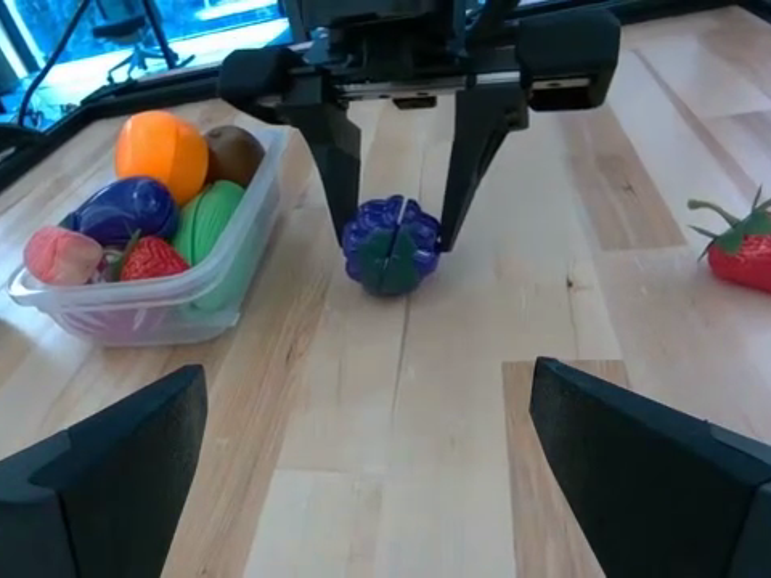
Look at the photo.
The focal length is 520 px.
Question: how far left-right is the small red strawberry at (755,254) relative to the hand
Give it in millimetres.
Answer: 165 millimetres right

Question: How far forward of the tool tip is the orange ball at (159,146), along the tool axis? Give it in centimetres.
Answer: about 19.3 centimetres

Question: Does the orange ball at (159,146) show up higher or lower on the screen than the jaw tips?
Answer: higher

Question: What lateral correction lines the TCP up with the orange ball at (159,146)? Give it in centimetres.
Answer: 9.6 centimetres left

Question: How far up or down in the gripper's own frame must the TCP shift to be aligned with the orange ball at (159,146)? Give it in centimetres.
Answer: 3.5 centimetres up

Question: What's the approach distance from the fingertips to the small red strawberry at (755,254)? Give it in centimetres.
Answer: about 10.3 centimetres

